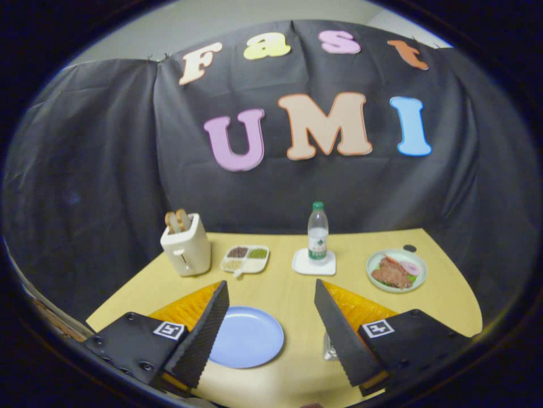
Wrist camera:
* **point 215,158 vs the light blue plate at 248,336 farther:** point 215,158
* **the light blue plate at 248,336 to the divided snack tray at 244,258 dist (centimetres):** 33
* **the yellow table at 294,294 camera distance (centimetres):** 44
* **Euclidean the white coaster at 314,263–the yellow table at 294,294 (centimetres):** 14
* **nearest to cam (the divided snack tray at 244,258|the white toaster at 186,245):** white toaster
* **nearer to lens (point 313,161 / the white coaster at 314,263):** white coaster at 314,263
